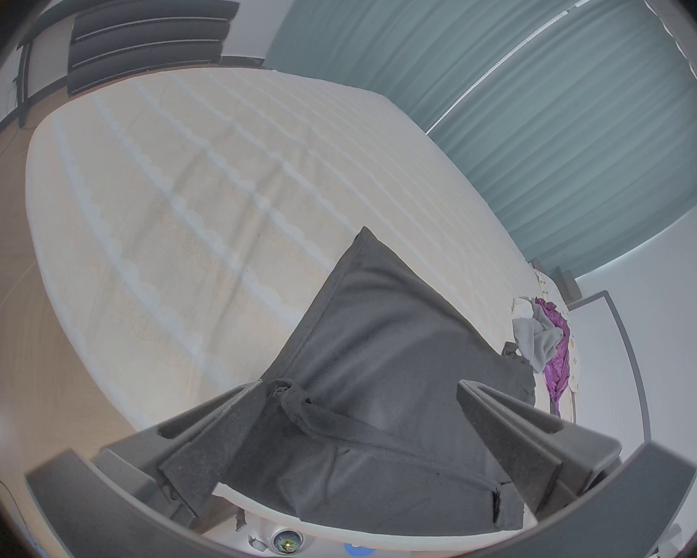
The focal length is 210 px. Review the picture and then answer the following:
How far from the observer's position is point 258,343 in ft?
0.55

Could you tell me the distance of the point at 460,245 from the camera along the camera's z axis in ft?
1.61

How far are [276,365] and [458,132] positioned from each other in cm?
172.0

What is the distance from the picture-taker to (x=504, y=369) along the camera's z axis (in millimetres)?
349

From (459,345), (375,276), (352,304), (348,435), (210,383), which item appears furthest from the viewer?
(459,345)

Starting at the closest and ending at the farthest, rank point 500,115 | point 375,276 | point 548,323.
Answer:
point 375,276, point 548,323, point 500,115

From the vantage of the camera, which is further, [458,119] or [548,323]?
[458,119]

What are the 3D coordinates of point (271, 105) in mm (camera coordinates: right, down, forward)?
(-159, -349, 339)

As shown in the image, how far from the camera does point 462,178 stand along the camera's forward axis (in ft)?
3.30

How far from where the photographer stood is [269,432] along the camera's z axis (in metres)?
0.13

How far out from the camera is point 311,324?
196 mm

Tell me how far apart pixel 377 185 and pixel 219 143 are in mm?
284

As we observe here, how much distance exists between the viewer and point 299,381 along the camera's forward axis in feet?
0.54

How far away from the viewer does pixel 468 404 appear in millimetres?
74

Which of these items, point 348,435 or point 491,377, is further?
point 491,377

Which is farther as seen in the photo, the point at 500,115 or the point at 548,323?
the point at 500,115

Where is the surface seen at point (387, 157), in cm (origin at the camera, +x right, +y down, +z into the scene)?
(9.6, -31.3, 49.1)

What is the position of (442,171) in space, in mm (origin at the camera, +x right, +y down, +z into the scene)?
(394, -460, 780)

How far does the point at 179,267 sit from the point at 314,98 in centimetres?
56.7

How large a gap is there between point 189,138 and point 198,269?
197 mm

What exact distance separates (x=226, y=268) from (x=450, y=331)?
31.1cm

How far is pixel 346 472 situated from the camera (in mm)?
143

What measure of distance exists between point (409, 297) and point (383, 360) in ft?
0.34
